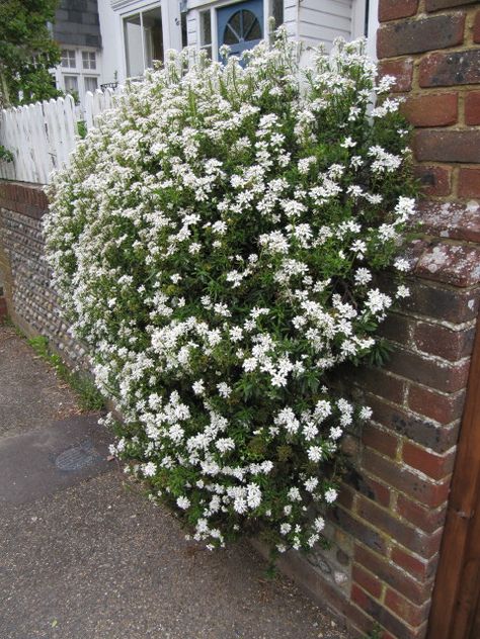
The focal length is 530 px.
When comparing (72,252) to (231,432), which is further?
(72,252)

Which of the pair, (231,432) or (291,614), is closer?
(231,432)

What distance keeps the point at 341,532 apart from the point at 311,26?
680cm

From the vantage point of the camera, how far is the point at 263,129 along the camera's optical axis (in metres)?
1.87

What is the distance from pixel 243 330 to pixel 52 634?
169 cm

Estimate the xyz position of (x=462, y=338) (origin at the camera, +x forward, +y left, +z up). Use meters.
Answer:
(1.63, -0.69, -0.06)

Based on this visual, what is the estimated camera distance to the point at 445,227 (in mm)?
1649

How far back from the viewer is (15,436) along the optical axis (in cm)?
396

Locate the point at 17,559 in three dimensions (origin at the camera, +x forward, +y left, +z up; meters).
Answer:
(2.74, 1.15, -1.25)

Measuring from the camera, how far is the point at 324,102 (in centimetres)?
183

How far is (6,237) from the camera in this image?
6027mm

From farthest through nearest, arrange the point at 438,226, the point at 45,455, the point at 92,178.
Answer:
the point at 45,455, the point at 92,178, the point at 438,226

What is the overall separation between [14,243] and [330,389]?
481cm

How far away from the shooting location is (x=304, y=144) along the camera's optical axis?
1.81 meters

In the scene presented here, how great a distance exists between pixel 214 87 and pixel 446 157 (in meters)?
1.21

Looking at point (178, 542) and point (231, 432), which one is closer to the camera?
point (231, 432)

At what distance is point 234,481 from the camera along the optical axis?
1896mm

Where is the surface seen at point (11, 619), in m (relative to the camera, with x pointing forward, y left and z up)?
(2.39, 1.03, -1.36)

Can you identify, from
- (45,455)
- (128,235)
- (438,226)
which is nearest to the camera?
(438,226)

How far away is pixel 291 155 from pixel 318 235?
14.9 inches

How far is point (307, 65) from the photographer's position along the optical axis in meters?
2.18

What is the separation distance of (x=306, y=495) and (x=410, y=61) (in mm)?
1600

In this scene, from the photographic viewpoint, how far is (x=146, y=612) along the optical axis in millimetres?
2410
